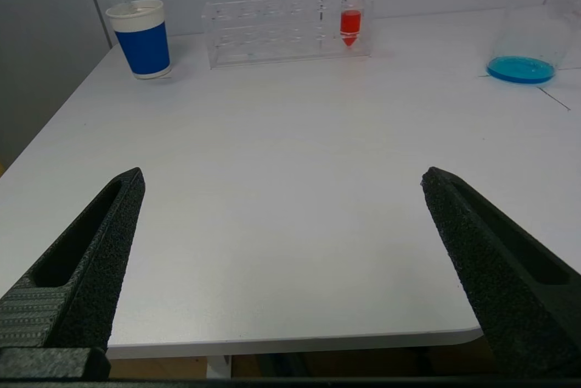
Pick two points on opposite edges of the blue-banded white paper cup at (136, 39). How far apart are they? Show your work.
Real span ≈ 6.5 cm
Edges: (120, 42), (166, 36)
Apparent span = √((166 - 120)² + (42 - 36)²) = 46 px
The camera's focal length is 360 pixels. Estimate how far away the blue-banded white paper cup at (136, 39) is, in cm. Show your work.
Distance = focal length × real span / apparent span = 360 × 6.5 / 46 = 50.9 cm
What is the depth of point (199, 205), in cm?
31.3
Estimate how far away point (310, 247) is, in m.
0.267
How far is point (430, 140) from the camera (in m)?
0.357
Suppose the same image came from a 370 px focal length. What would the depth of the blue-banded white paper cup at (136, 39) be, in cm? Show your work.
Distance = focal length × real span / apparent span = 370 × 6.5 / 46 = 52.3 cm
